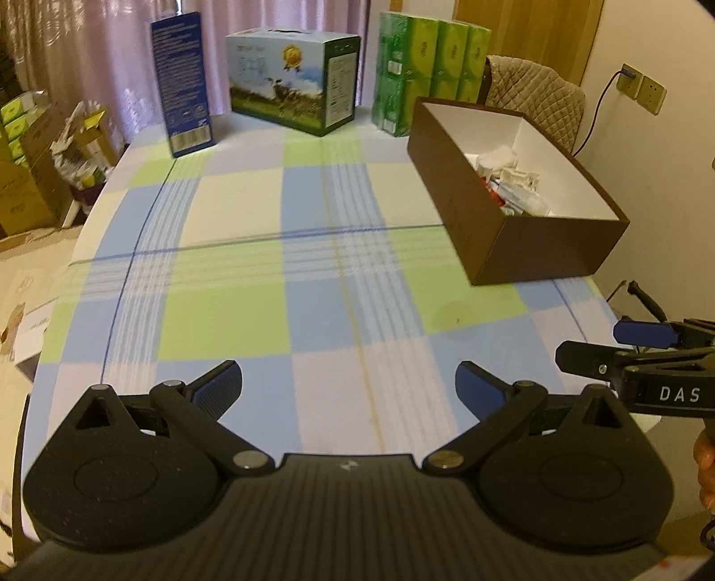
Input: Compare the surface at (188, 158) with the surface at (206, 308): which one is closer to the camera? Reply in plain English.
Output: When the surface at (188, 158) and the surface at (206, 308) are compared by distance to the camera, the closer is the surface at (206, 308).
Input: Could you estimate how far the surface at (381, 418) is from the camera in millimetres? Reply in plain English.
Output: The surface at (381, 418) lies at roughly 294 millimetres from the camera.
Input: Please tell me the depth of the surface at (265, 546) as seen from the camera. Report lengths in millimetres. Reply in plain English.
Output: Looking through the camera, the surface at (265, 546) is about 38 millimetres away.
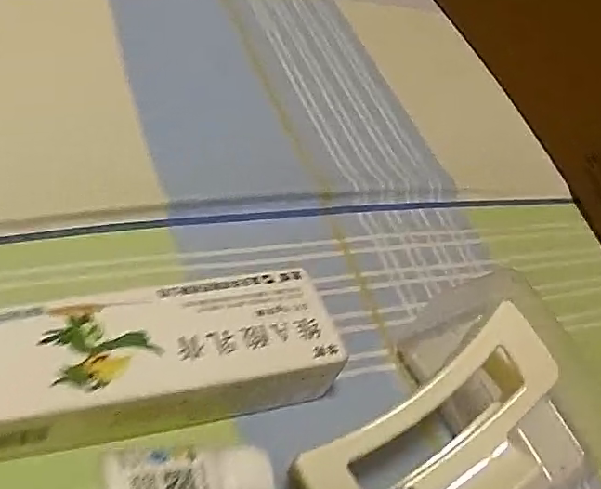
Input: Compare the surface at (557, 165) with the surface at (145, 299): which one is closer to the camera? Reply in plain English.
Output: When the surface at (557, 165) and the surface at (145, 299) are compared by distance to the camera, the closer is the surface at (145, 299).
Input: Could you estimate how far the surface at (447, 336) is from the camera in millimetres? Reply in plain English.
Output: The surface at (447, 336) lies at roughly 276 millimetres from the camera.
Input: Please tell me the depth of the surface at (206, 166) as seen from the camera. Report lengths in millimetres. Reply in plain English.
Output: Looking through the camera, the surface at (206, 166) is about 294 millimetres away.
